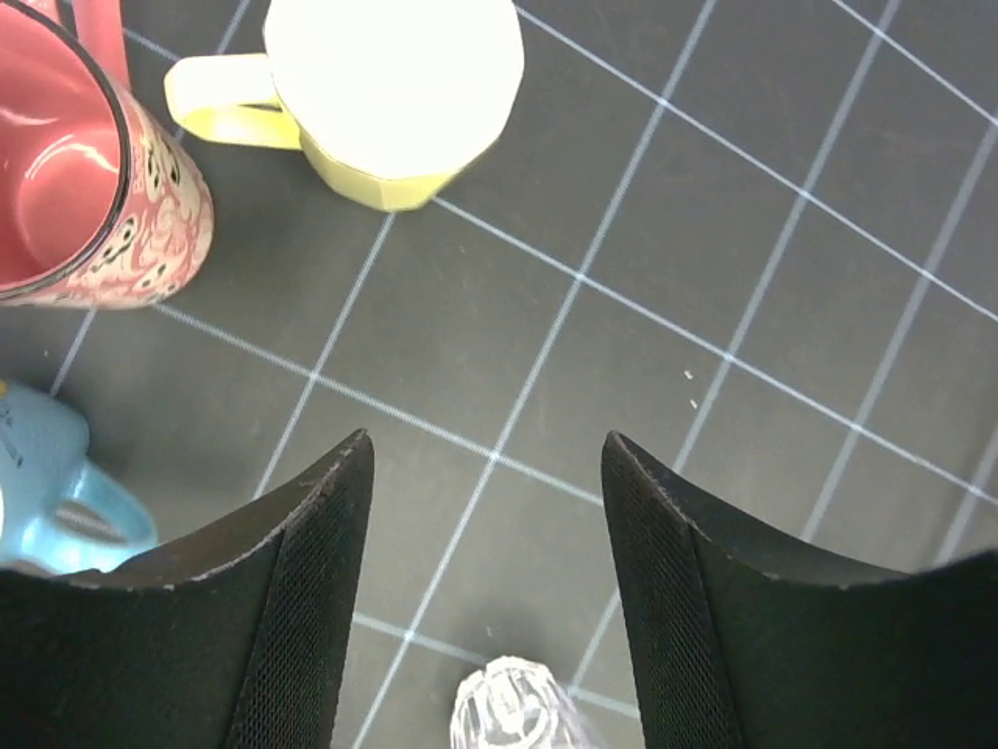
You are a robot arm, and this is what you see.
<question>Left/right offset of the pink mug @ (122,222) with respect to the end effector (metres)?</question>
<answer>left 0.110 m</answer>
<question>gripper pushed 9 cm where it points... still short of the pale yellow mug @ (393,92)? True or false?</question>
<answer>true</answer>
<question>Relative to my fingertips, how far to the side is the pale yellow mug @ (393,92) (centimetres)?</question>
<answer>left 3.0 cm</answer>
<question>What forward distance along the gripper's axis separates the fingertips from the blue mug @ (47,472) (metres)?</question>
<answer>about 0.033 m</answer>
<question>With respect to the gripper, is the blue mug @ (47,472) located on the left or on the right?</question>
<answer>left</answer>
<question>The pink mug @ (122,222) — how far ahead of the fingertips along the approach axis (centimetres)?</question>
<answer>about 7.2 cm</answer>
